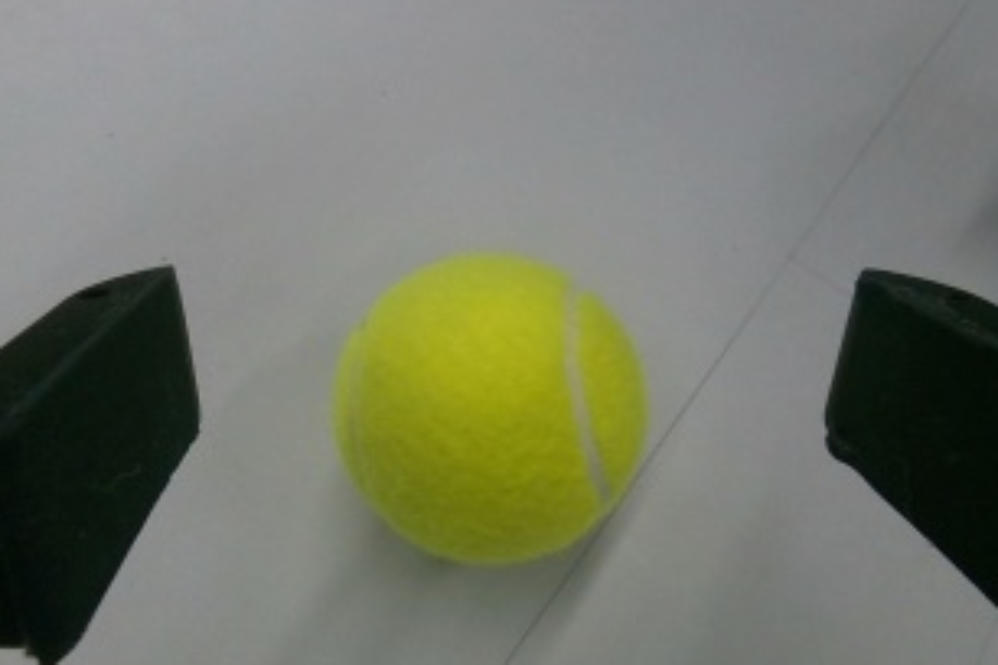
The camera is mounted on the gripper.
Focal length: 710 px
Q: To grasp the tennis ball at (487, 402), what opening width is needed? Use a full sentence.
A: The tennis ball at (487, 402) measures 6.1 centimetres across.
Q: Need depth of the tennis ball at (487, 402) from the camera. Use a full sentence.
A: Along the camera's viewing axis, the tennis ball at (487, 402) is 12.5 centimetres out.
